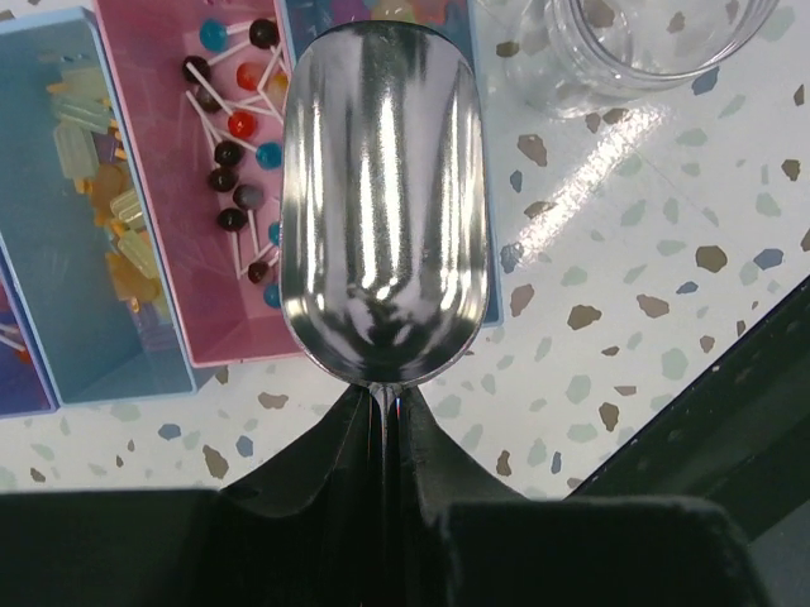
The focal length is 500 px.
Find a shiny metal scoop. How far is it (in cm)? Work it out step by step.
Pixel: (384, 205)
Edge pixels: (282, 204), (484, 210)
Apparent span = √((484 − 282)² + (210 − 204)²) = 202 px
Physical span ≈ 5.3 cm
Depth = focal length × physical span / apparent span = 500 × 5.3 / 202 = 13.1 cm
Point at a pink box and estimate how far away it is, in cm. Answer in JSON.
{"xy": [229, 325], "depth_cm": 28.0}
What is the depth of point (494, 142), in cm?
26.7
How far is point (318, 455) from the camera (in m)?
0.090
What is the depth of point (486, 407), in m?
0.312
